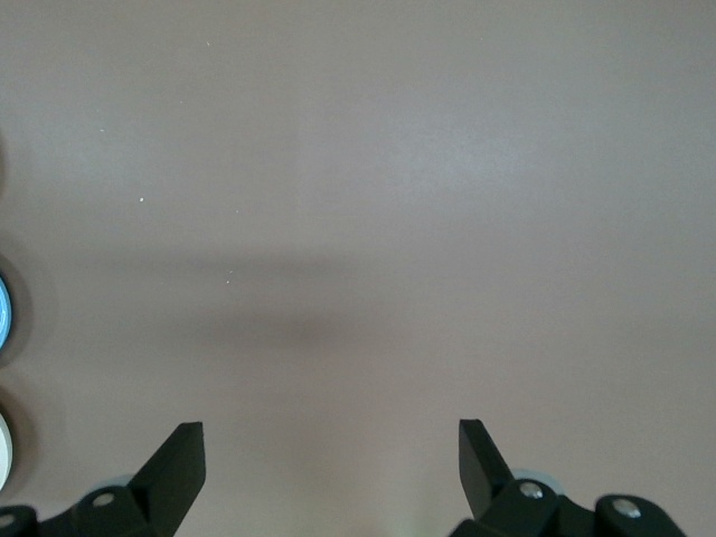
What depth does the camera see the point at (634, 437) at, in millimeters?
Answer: It's about 605 millimeters away.
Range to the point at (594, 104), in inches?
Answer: The depth is 21.0 inches.
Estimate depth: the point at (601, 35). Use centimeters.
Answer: Roughly 51.9 centimeters from the viewpoint.
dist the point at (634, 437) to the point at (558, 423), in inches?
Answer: My estimate is 4.3 inches.
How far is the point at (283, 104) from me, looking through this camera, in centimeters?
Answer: It's about 55.1 centimeters away.
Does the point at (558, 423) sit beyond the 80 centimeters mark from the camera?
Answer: no
